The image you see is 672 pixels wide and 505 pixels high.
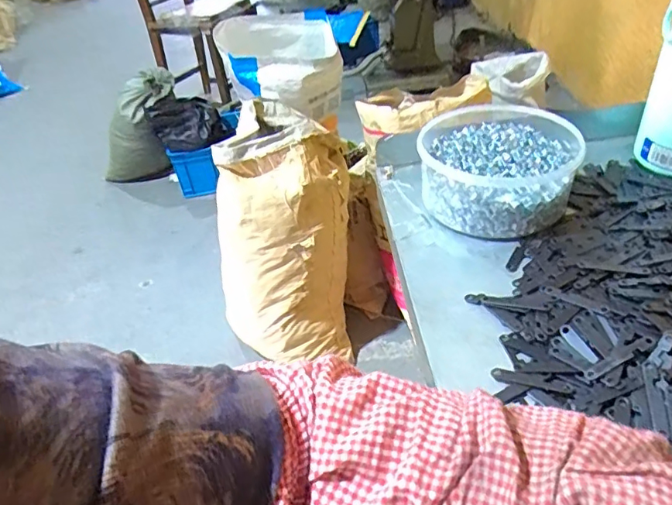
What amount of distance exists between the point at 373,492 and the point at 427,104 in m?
1.118

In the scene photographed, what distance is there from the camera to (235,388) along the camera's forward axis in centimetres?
25.9

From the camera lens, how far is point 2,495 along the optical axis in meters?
0.167

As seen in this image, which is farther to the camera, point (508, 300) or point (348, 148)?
point (348, 148)

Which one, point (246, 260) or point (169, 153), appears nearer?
point (246, 260)

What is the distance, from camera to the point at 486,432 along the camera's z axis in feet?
0.828

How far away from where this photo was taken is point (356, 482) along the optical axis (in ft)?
0.835

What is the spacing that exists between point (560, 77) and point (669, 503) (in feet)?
9.017

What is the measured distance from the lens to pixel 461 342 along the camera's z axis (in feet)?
1.308

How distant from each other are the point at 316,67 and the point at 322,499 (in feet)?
4.423

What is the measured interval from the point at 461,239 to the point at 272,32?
1.377 metres

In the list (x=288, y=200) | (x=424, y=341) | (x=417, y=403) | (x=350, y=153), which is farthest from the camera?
(x=350, y=153)

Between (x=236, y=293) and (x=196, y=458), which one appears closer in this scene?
(x=196, y=458)

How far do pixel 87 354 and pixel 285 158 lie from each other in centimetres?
101.0

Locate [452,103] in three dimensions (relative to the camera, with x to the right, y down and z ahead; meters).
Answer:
(0.274, -0.351, 1.248)

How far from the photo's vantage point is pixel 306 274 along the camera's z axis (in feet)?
4.209

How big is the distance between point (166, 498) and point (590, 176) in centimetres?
51.4

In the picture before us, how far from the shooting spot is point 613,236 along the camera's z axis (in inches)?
18.31

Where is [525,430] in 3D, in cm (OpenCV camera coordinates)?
(9.3, 8.8, 26.2)

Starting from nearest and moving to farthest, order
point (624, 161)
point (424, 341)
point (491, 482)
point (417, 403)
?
point (491, 482)
point (417, 403)
point (424, 341)
point (624, 161)

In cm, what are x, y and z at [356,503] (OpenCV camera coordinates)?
(1.0, 11.8, 25.0)

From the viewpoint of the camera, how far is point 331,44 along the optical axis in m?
1.594

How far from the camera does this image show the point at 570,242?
0.467 m
